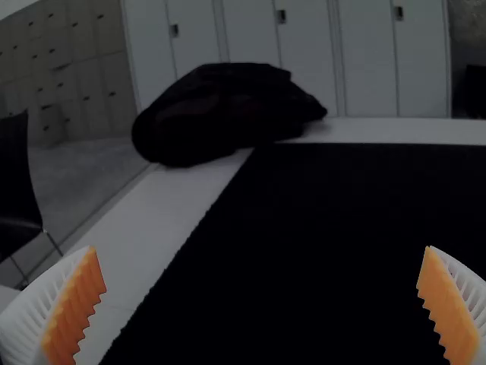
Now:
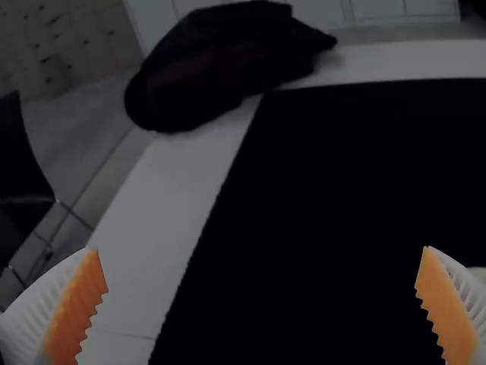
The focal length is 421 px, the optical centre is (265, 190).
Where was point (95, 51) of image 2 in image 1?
[94, 109]
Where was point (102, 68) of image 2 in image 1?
[98, 128]
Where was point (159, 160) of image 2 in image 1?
[157, 186]
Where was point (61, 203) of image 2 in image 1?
[48, 234]
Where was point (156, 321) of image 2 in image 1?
[139, 296]
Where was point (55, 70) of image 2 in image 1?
[53, 120]
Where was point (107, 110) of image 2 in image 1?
[98, 169]
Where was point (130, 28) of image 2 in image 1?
[132, 93]
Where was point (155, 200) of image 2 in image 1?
[150, 212]
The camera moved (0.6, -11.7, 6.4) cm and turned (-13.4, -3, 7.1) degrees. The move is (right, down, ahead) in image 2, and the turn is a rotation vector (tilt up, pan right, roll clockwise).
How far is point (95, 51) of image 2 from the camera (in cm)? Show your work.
Same point in image 1: (94, 109)
Lens distortion: too large to triangulate
Depth ~ 374.2 cm
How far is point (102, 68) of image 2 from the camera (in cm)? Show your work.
Same point in image 1: (98, 128)
Lens distortion: too large to triangulate
Depth ~ 387.9 cm
